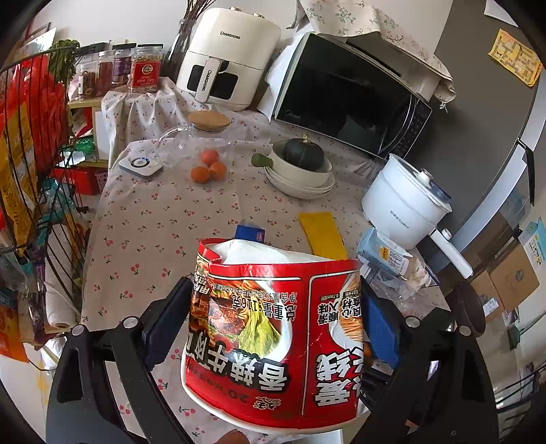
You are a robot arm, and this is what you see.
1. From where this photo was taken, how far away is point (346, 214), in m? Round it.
That's 0.51 m.
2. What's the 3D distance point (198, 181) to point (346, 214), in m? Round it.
Roughly 0.35 m in a straight line.
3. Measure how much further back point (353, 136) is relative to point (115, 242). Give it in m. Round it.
By about 0.28 m.
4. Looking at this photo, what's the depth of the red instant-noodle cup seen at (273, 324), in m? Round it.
Roughly 0.08 m.
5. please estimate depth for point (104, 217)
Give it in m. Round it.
Point (104, 217) sits about 0.26 m away.
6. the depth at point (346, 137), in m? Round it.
Approximately 0.53 m.
